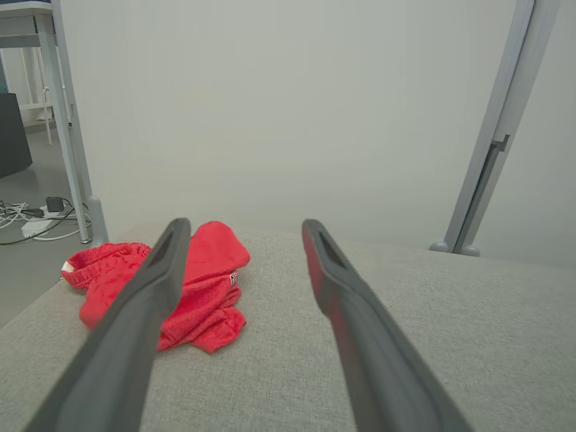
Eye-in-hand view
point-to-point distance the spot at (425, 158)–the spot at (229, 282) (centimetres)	56
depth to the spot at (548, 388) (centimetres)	25
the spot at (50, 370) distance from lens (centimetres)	22
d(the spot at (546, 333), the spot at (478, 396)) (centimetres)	13
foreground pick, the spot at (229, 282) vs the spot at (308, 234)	spot at (308, 234)
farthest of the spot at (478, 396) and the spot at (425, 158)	spot at (425, 158)
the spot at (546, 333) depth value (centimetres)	31
